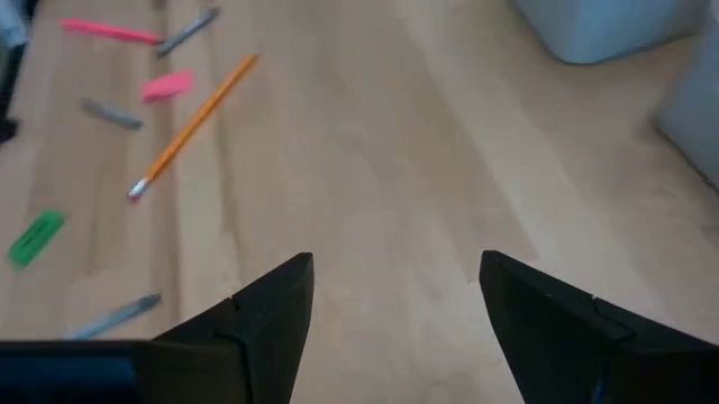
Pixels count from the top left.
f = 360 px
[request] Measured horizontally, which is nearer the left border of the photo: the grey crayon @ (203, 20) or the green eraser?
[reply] The green eraser
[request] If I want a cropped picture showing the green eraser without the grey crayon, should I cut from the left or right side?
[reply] Right
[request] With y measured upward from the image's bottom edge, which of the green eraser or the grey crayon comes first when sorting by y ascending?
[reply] The green eraser
